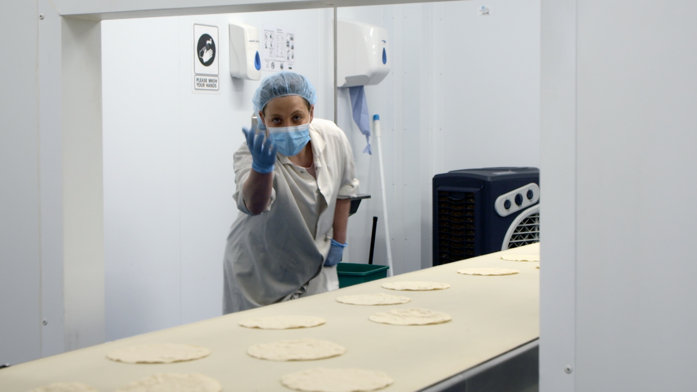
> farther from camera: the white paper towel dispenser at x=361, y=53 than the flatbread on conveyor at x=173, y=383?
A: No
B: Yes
B: Yes
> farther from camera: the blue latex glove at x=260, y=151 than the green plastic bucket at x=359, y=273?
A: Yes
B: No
B: No
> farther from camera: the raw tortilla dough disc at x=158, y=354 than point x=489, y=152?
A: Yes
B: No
B: No
